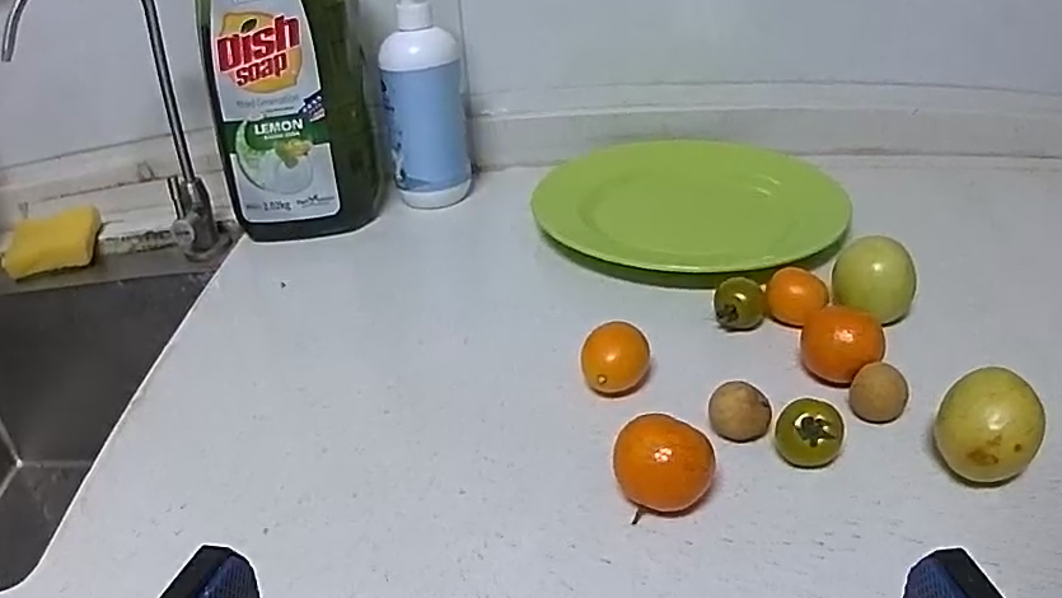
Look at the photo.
Where in the image do you see the pump bottle, and how far from the camera (in millimeters)? It may not be in the frame, in which case answer can't see it. (426, 124), 546mm
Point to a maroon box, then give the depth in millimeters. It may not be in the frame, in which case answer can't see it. can't see it
Point to a large yellow-green fruit. It may not be in the frame, in which case answer can't see it. (988, 425)
Point to a bare green plate. It may not be in the frame, in which case answer can't see it. (689, 209)
Give a pixel on an orange, and its distance along the optical axis in millimeters. It may not be in the frame, in which case answer can't see it. (662, 463), 297mm
